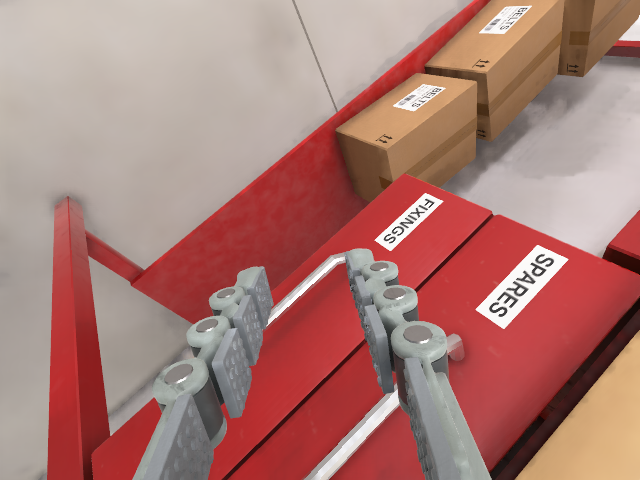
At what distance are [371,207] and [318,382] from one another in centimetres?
21.2

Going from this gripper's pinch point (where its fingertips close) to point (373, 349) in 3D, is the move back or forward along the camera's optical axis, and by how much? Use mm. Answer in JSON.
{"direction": "back", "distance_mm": 50}

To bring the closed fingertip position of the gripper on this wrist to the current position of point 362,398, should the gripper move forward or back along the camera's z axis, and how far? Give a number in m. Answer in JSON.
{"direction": "forward", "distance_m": 0.125}

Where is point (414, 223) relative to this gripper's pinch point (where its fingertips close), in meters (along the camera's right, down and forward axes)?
(0.111, -0.044, 0.214)

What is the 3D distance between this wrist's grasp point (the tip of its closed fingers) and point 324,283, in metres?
0.214

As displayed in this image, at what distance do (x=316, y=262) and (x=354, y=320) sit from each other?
0.302 ft

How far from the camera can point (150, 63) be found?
0.860 m

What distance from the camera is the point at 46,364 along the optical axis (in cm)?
108.0

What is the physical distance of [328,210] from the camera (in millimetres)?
1201

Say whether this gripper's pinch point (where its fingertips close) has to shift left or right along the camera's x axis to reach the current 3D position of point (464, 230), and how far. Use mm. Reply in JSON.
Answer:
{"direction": "right", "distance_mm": 154}

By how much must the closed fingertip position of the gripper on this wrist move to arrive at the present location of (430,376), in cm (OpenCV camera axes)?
(3.2, 0.6, -7.2)

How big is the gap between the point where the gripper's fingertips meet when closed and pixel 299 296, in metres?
0.168

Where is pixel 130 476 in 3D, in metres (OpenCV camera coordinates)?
(-0.183, 0.228, 0.311)

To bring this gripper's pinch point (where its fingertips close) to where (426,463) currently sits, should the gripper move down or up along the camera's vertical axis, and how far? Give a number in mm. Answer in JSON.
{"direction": "down", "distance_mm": 20}

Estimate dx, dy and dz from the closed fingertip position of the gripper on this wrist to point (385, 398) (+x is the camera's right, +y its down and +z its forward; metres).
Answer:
(0.051, 0.085, 0.077)

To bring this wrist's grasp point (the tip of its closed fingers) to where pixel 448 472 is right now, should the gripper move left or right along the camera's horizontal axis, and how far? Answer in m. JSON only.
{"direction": "right", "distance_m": 0.028}

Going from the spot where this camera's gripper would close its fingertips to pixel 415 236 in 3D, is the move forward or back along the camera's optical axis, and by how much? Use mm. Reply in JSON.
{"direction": "forward", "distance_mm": 203}

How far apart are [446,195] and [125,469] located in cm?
43.8

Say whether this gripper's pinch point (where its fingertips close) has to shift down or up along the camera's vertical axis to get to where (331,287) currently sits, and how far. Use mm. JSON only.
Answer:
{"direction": "down", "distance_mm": 26}

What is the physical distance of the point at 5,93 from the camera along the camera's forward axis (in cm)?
73.6
